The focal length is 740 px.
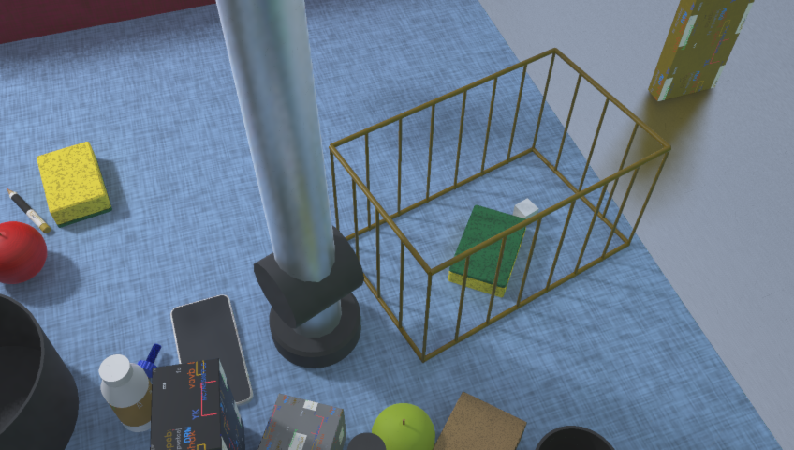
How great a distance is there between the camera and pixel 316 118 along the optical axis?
2.030 feet

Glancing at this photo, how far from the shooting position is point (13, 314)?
0.809 meters

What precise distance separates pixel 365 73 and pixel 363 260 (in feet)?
1.188

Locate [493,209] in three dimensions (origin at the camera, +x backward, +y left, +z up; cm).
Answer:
(-101.1, -13.2, 2.1)

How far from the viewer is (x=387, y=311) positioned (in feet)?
2.963

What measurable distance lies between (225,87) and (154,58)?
140mm

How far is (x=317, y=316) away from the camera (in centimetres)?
81.2

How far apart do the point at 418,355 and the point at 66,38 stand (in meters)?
0.815

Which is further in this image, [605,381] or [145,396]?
[605,381]

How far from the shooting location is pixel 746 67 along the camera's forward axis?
2274 millimetres

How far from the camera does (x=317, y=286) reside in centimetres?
76.5

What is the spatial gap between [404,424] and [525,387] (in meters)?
0.171

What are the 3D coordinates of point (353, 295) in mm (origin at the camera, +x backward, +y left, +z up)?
(-886, 52, -84)

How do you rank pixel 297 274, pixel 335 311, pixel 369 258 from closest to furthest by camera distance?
pixel 297 274 < pixel 335 311 < pixel 369 258

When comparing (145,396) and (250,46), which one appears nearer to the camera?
(250,46)

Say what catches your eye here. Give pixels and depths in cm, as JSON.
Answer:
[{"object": "pen", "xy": [29, 211], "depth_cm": 98.7}]

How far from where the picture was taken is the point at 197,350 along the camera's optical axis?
866mm

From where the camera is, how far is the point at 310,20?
4.144 ft
